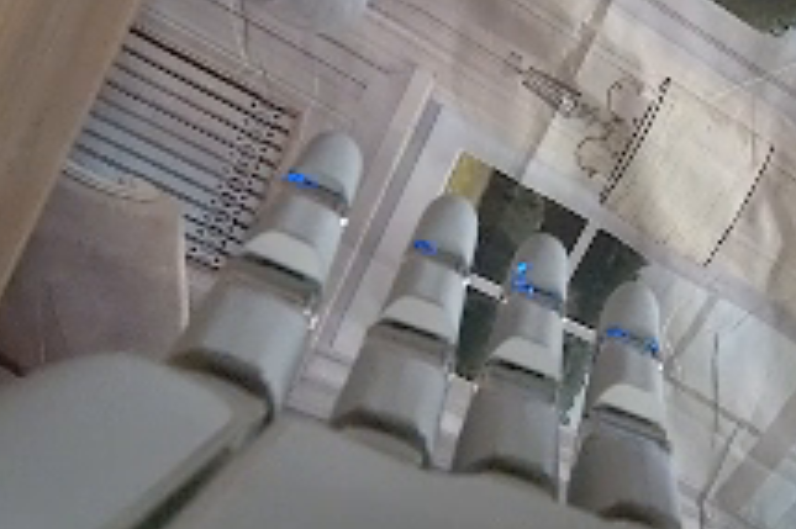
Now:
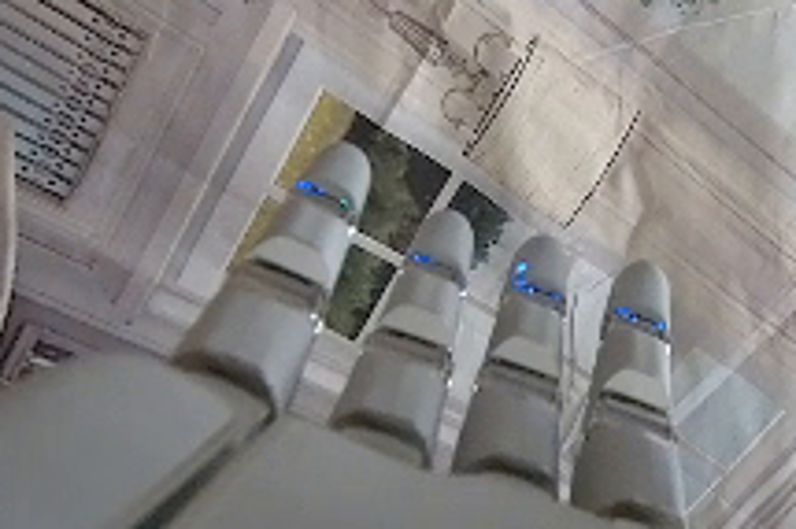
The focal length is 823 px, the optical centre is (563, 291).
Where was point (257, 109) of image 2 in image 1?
[401, 174]
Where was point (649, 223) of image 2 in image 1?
[791, 257]
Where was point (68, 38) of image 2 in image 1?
[229, 124]
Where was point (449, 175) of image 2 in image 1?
[586, 224]
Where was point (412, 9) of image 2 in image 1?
[545, 64]
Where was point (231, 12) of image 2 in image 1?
[374, 85]
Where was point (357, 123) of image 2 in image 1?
[495, 180]
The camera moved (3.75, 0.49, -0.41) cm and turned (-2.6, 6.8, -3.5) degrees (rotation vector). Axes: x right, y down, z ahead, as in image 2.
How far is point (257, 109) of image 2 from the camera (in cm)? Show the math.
Same point in image 1: (401, 174)
Lens distortion: small, but non-square pixels can throw off triangulation
Estimated depth: about 63.9 cm
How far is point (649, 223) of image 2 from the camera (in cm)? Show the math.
Same point in image 1: (791, 257)
Lens distortion: small
Corrected for the turn = (791, 257) rotated by (2.6, -6.8, 3.5) degrees = (692, 232)
Disparity in x = 692 - 649 = 43 px
Pixels from centre = 692 - 563 = 129 px
Depth = (focal length * move right - pixels from centre * move ahead) / disparity = (823 * 3.75 - 129 * (-0.41)) / 43 = (3086.25 - (-52.89)) / 43 = 3139.14 / 43 = 73.0 cm
